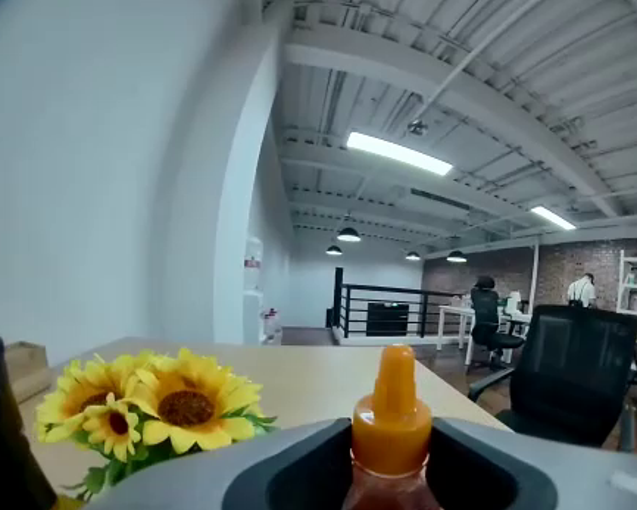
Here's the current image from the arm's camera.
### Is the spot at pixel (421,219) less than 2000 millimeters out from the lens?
no

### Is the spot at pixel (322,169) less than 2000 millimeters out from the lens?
no

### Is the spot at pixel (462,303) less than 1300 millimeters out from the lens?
no

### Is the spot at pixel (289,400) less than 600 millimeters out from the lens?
yes

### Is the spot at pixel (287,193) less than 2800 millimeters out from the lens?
no

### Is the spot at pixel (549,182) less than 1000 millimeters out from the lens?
no

